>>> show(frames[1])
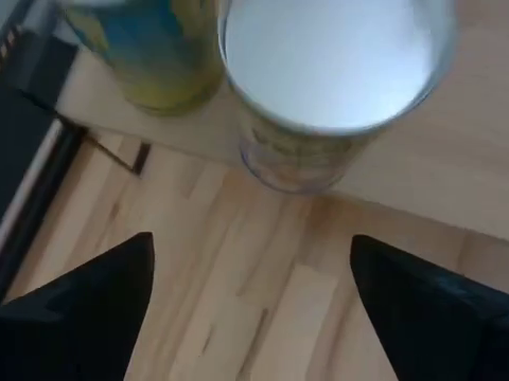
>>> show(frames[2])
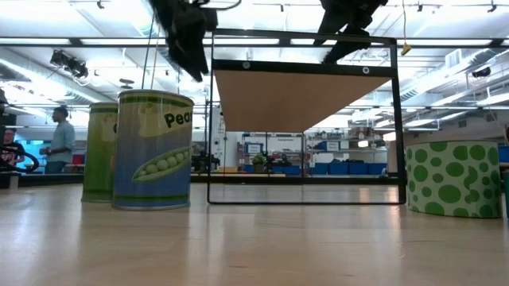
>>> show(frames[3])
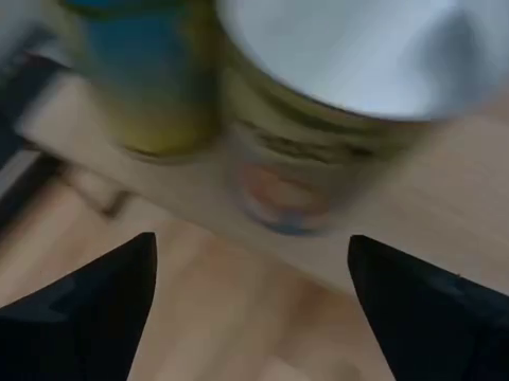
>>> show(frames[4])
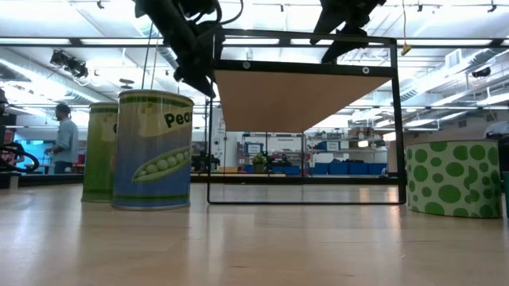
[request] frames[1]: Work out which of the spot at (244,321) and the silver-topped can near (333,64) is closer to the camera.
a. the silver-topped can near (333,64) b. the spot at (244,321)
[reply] a
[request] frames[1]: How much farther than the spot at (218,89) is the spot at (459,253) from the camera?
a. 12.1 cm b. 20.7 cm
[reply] a
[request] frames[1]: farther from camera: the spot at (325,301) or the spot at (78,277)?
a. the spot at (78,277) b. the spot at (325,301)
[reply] b
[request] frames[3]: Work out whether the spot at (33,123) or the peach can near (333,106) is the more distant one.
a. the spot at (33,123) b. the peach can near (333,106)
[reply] a
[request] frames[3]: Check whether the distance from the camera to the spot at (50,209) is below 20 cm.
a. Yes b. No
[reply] b
